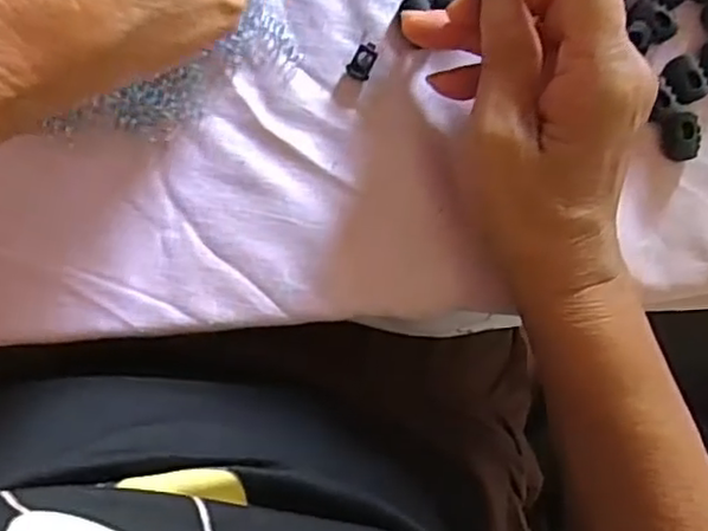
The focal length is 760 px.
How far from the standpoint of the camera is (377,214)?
32.7cm

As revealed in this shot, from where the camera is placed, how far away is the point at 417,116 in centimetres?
32.4

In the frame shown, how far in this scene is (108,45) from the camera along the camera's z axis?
0.22m

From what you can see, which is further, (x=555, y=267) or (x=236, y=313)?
(x=236, y=313)

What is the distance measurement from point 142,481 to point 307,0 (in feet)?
0.66

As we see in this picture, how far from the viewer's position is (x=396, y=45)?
32.6 centimetres

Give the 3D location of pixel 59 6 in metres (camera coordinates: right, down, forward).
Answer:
(-0.079, -0.070, 0.211)

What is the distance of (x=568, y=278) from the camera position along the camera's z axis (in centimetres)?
27.7

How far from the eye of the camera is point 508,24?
0.903 feet

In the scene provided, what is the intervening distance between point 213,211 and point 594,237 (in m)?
0.15

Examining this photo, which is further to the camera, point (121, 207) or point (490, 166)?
point (121, 207)

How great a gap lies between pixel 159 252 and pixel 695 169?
243 millimetres

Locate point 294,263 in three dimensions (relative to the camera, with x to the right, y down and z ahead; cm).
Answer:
(-2.5, -0.1, 32.4)

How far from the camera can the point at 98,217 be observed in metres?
0.32

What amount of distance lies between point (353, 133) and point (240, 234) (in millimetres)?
64

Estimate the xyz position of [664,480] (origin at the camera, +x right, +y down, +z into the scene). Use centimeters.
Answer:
(12.2, 8.5, 29.0)

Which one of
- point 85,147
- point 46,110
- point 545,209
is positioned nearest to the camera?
point 46,110

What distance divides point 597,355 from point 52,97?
204 millimetres

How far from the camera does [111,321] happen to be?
321 mm

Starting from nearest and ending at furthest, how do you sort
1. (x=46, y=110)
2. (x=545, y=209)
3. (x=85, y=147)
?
(x=46, y=110) → (x=545, y=209) → (x=85, y=147)

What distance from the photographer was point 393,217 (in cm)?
32.9

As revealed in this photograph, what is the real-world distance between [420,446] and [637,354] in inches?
6.25

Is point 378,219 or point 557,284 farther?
point 378,219
